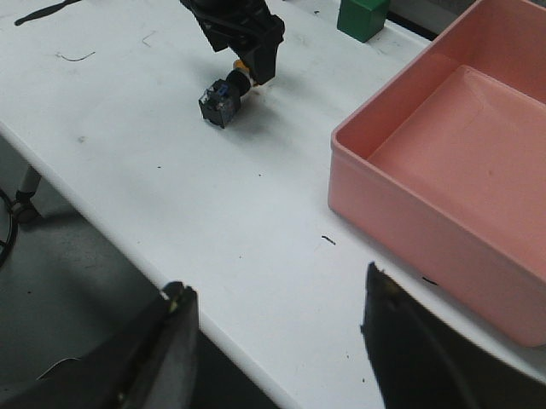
Measured from the fingertips, the pink bin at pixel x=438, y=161 is 390 millimetres away.
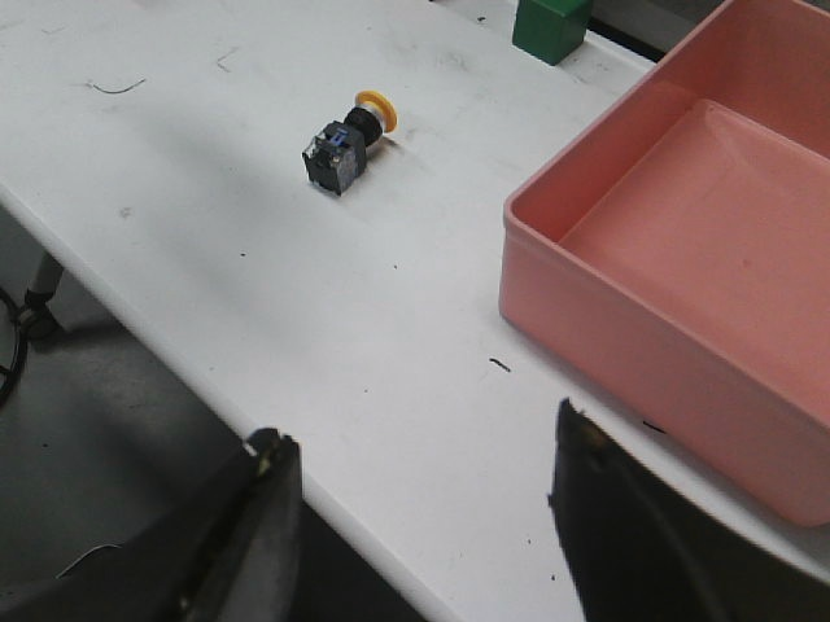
Measured from the fingertips, the pink bin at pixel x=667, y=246 is 391 millimetres away.
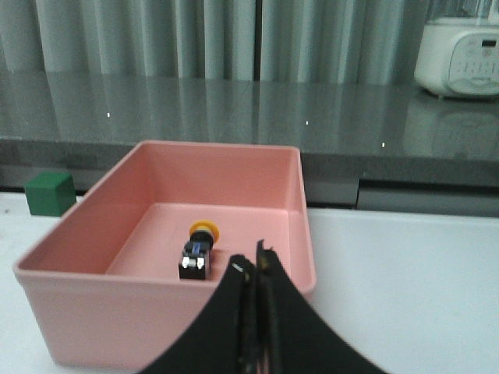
Measured from the fingertips, the pink bin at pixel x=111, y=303 is 229 millimetres away.
